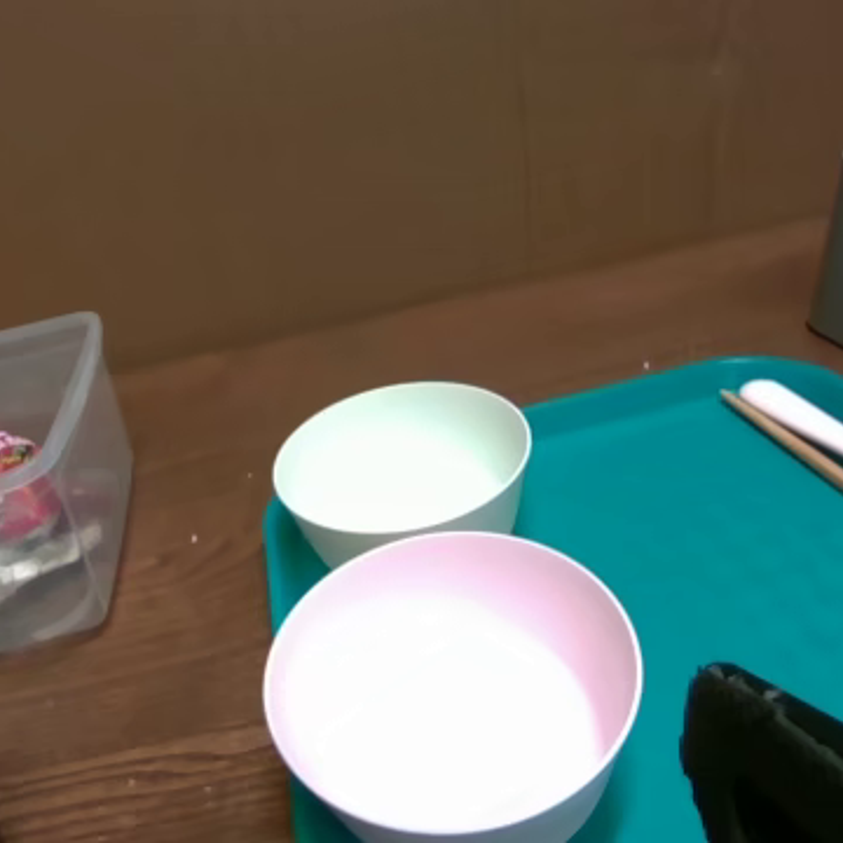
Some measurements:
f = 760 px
To be in line with the bowl at (455,656), the fingertips should slide 4.9 cm right.
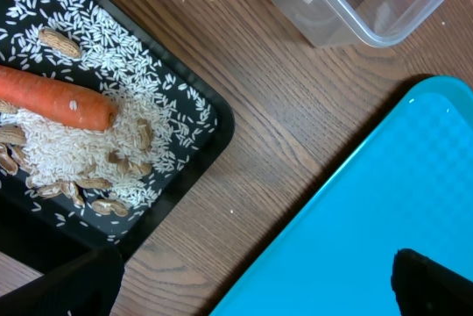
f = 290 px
To be in line with the carrot, the fingertips should slide 15.0 cm left.
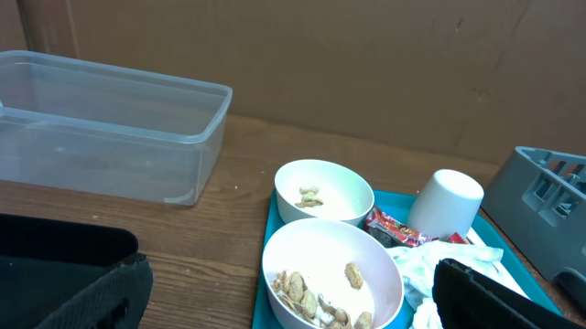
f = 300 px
To be in line with the bowl at (346,195), the fingertips should slide 7.0 cm right.
